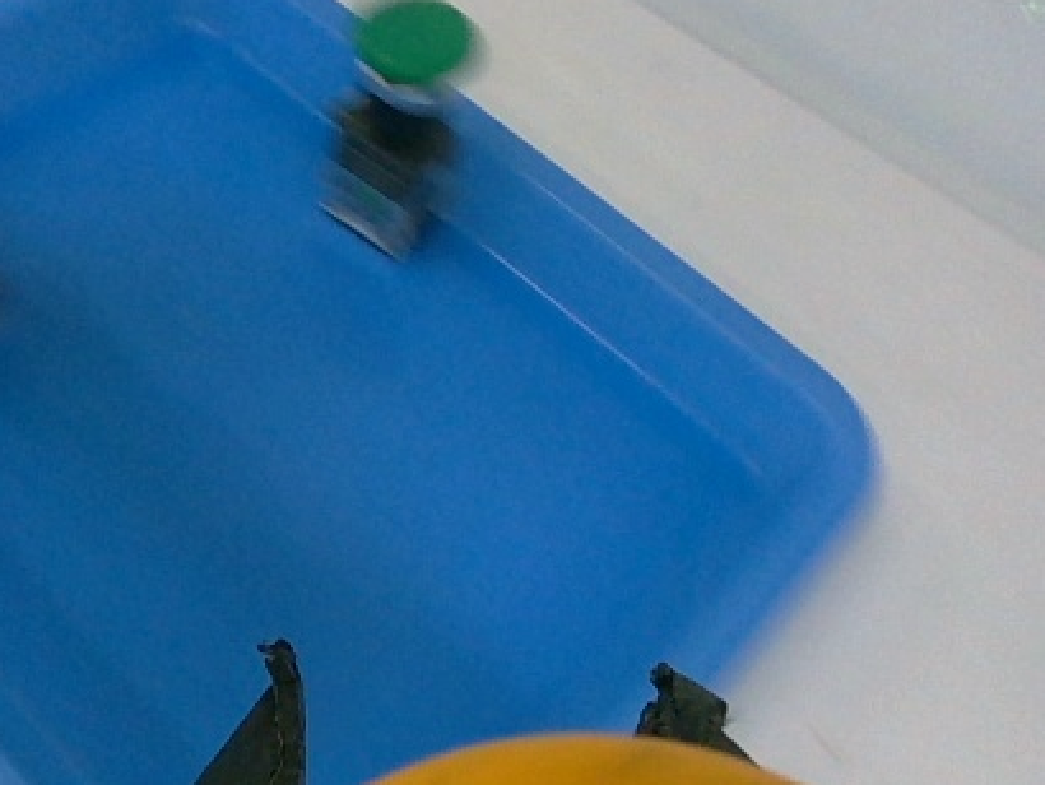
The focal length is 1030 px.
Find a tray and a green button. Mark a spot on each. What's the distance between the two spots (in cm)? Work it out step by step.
Tray: pixel (508, 467), depth ≈ 31.7 cm
Green button: pixel (416, 34), depth ≈ 29.6 cm
Difference across the image ≈ 12.9 cm
Depth difference = 31.7 − 29.6 = 2.1 cm
Straight-line distance = √(difference across the image² + depth difference²) = √(12.9² + 2.1²) = 13.1 cm
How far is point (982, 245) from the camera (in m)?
0.399
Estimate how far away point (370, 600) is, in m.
0.289
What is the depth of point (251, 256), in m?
0.345
